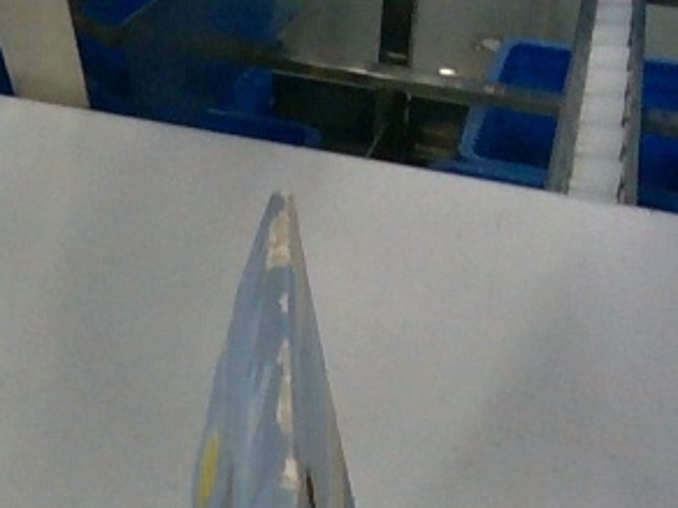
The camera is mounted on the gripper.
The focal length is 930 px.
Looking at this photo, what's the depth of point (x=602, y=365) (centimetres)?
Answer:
Maybe 30.6 centimetres.
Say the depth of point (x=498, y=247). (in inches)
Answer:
Approximately 13.5 inches.
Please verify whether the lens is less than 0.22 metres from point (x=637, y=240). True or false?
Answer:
false
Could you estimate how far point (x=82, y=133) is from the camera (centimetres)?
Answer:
About 37.8 centimetres from the camera.
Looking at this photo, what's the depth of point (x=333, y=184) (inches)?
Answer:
Maybe 14.3 inches.
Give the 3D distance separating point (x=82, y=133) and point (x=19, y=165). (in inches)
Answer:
Approximately 1.2 inches.
